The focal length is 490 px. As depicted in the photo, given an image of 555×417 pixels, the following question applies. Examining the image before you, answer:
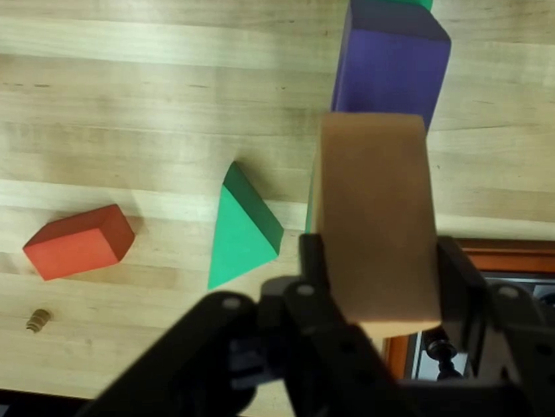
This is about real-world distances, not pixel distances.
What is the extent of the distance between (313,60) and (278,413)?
15.06 inches

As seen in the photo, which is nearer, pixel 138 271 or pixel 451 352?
pixel 451 352

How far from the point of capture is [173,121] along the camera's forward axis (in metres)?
0.367

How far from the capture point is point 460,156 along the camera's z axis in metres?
0.352

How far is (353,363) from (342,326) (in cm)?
1.3

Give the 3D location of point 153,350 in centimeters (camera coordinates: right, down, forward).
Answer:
(-2.5, 2.9, 10.0)

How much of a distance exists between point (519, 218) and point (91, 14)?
0.345 meters

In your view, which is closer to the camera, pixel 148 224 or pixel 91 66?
pixel 91 66

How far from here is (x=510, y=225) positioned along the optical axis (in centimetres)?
37.6

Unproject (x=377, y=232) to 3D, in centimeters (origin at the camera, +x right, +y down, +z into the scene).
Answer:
(3.2, 0.8, 15.6)

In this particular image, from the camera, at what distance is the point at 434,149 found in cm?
35.2

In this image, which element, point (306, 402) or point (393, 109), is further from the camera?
point (393, 109)

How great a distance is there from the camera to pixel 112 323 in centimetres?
49.1

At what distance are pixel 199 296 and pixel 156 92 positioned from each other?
0.194 m

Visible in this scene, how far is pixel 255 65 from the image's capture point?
13.29 inches

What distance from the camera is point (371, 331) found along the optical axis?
15.7 cm

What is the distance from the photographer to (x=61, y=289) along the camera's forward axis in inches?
18.68

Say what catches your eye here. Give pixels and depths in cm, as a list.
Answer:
- red block (73, 249): 39.3 cm
- green triangle (239, 241): 36.8 cm
